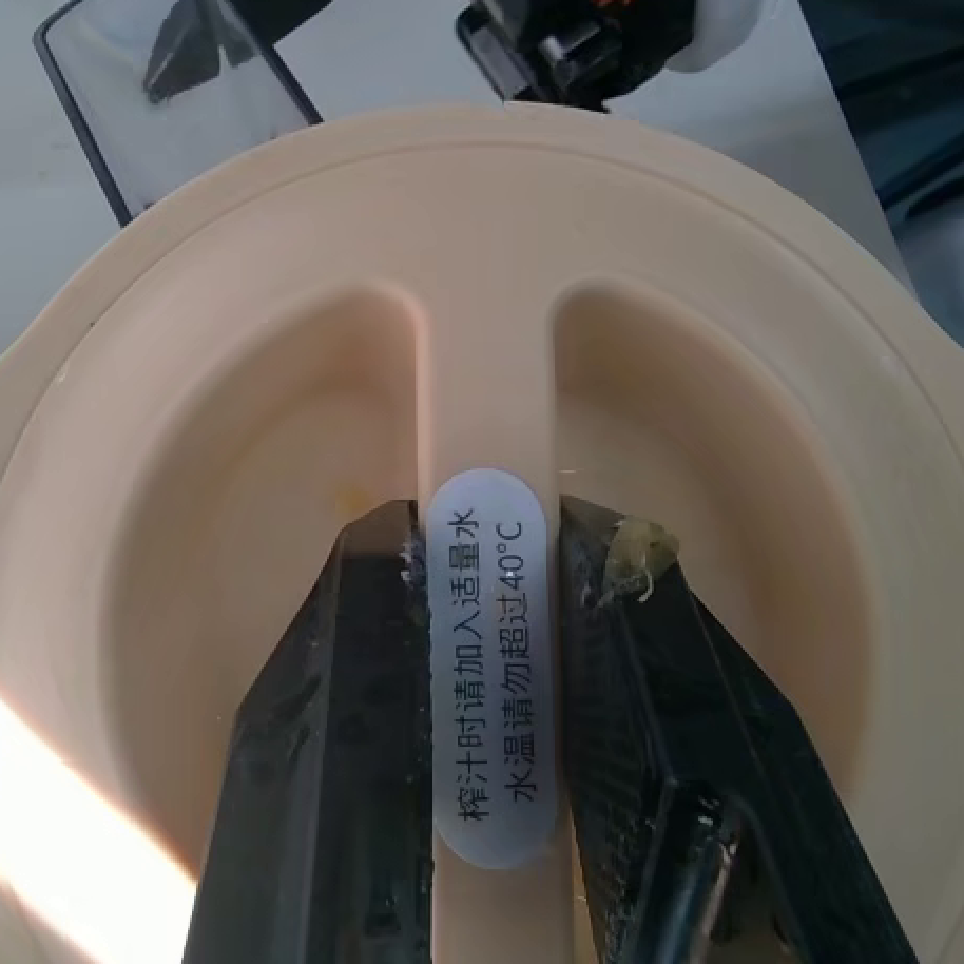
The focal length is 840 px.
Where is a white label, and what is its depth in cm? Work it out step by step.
Location: (494, 779)
Edges: (486, 471), (497, 867)
Span in the image = √((497 - 486)² + (867 - 471)²) = 396 px
Real span ≈ 4.1 cm
Distance = focal length · real span / span in the image = 840 · 4.1 / 396 = 8.7 cm
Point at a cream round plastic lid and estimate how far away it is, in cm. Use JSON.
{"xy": [568, 300], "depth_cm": 10.6}
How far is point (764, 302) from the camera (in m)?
0.106
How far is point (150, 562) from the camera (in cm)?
10.5
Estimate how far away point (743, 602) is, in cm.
11.4
